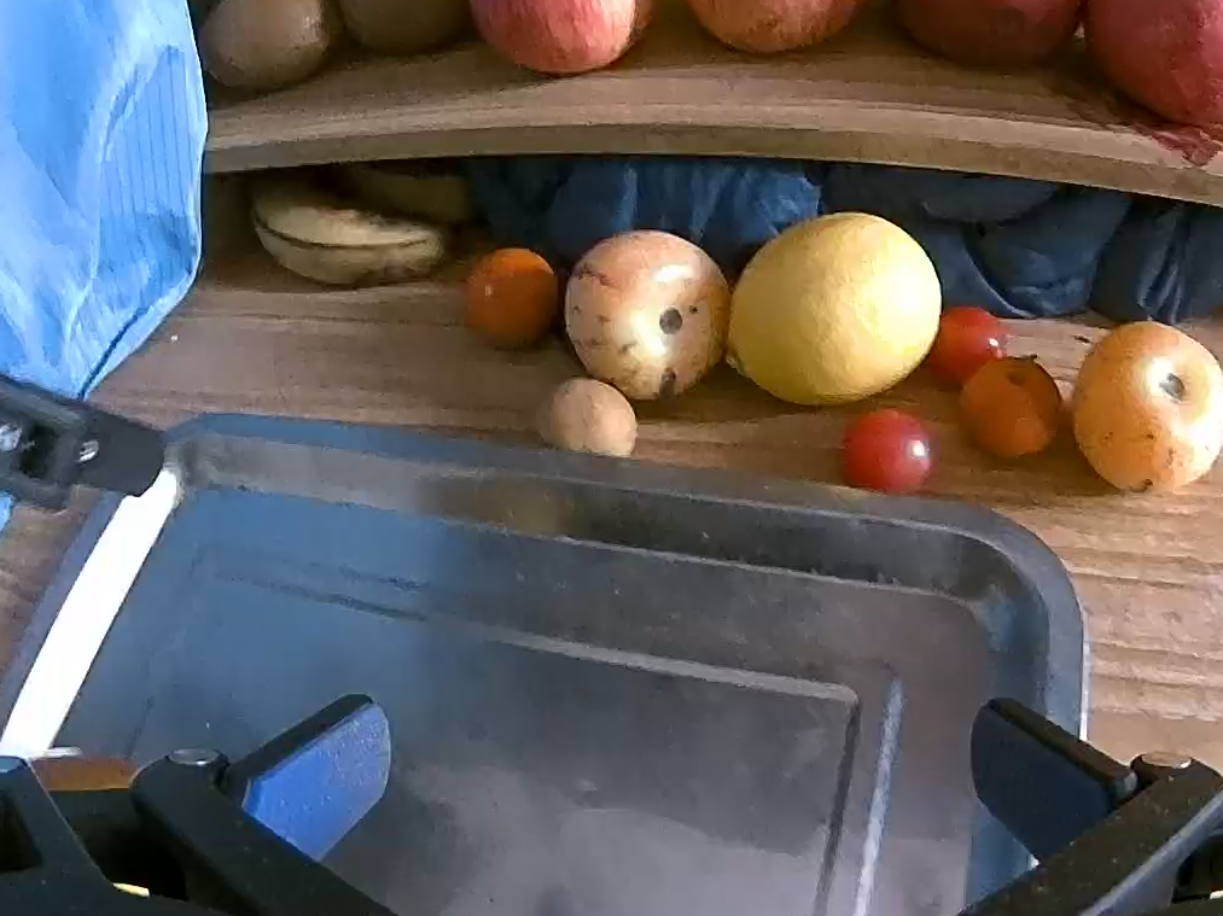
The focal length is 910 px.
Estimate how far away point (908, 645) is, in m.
0.223
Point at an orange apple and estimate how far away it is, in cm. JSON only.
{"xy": [1148, 404], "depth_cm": 21.7}
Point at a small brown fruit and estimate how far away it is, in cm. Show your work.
Pixel: (587, 418)
Edge pixels: (539, 407), (637, 425)
Span in pixels = √((637 − 539)² + (425 − 407)²) = 100 px
Actual span ≈ 3.0 cm
Distance = focal length × actual span / span in pixels = 910 × 3.0 / 100 = 27.3 cm
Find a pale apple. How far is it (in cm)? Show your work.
Pixel: (648, 310)
Edge pixels: (645, 231), (645, 401)
Span in pixels = 401 − 231 = 170 px
Actual span ≈ 5.0 cm
Distance = focal length × actual span / span in pixels = 910 × 5.0 / 170 = 26.8 cm
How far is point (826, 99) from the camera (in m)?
0.263
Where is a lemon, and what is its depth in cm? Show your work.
Pixel: (836, 307)
Edge pixels: (727, 310), (941, 310)
Span in pixels = 941 − 727 = 214 px
Actual span ≈ 6.1 cm
Distance = focal length × actual span / span in pixels = 910 × 6.1 / 214 = 25.9 cm
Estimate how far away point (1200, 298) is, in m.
0.266
